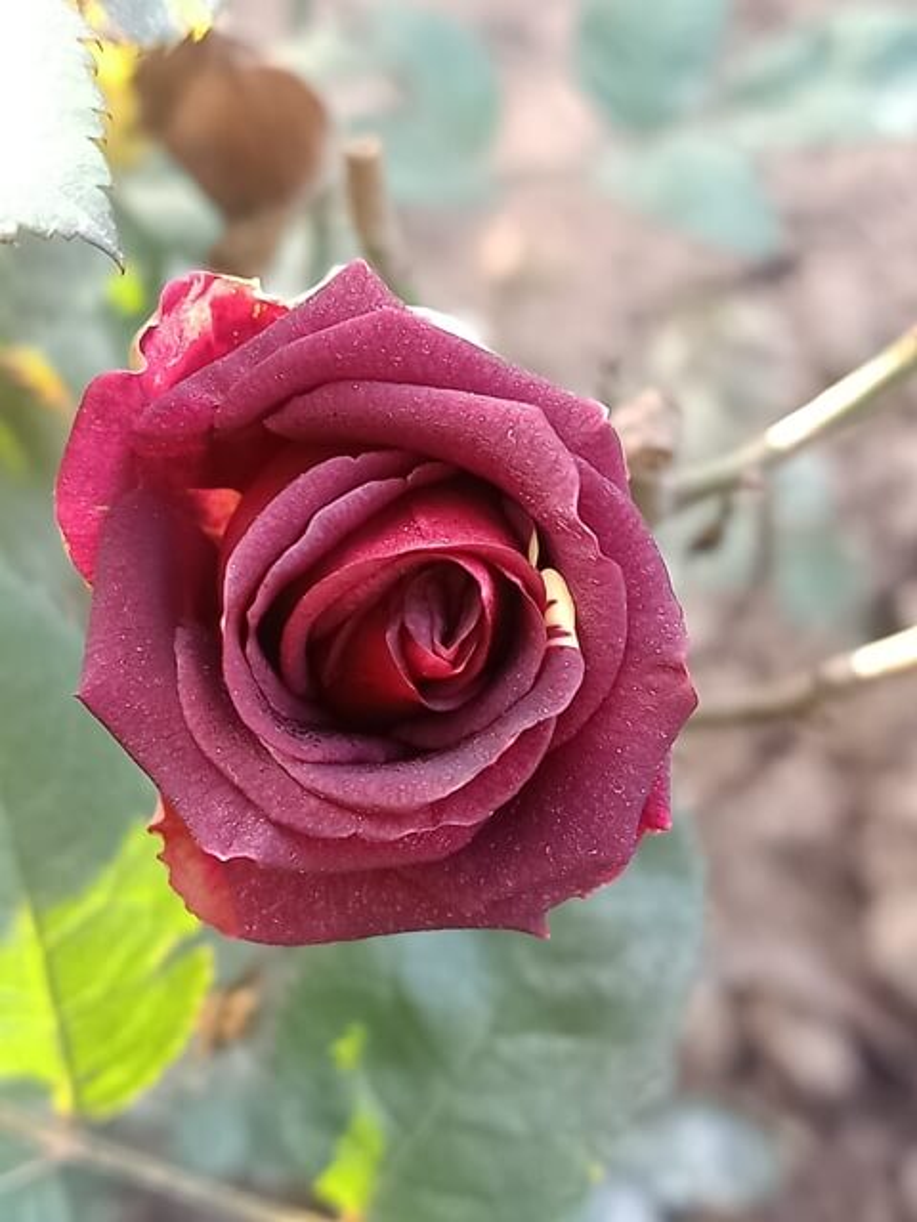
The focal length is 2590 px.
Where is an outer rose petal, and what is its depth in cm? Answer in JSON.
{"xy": [312, 898], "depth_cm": 27.7}
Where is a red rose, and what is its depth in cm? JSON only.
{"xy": [367, 619], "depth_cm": 28.5}
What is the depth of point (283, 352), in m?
0.27
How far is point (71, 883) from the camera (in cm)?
37.1
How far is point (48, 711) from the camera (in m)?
0.35
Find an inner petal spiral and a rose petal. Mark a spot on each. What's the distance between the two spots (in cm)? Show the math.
Inner petal spiral: at (413, 644), depth ≈ 28.2 cm
Rose petal: at (417, 365), depth ≈ 27.4 cm
Difference in the image plane ≈ 3.0 cm
Depth difference = 28.2 - 27.4 = 0.8 cm
Straight-line distance = √(difference in the image plane² + depth difference²) = √(3.0² + 0.8²) = 3.1 cm
